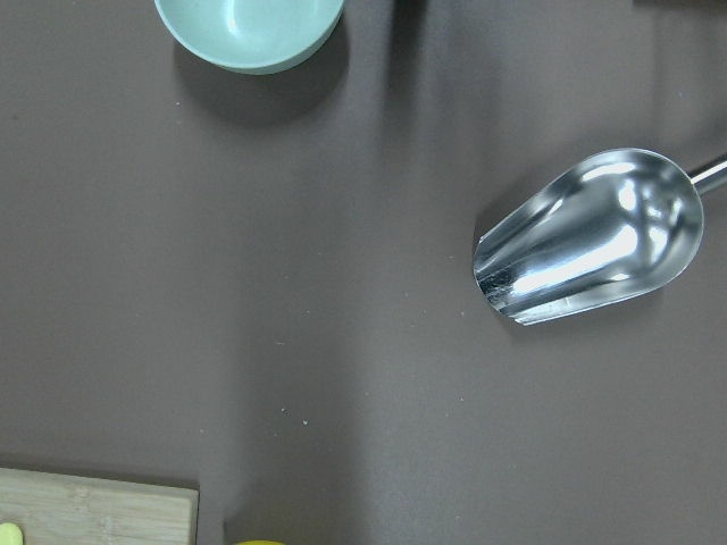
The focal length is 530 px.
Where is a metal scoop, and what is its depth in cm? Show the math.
Position in the image: (611, 229)
Edges: (584, 161), (624, 298)
Apparent size = sqrt((624 - 584)^2 + (298 - 161)^2) = 143 px
True size: about 9.7 cm
Distance from the camera = focal length * true size / apparent size = 530 * 9.7 / 143 = 36.0 cm
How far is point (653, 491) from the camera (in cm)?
37.6
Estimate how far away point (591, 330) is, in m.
0.381
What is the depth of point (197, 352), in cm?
39.9
